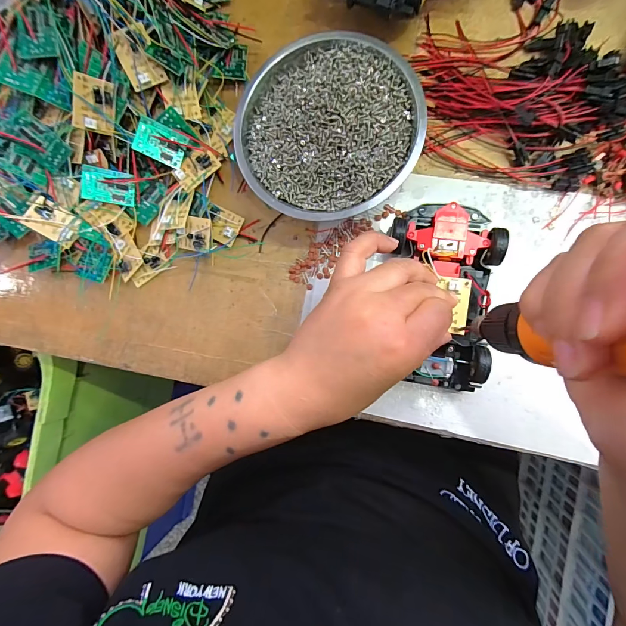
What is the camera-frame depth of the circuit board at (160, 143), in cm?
29.7
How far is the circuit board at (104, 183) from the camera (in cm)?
30.2
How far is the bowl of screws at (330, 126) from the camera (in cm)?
28.0
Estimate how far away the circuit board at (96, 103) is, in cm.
27.9
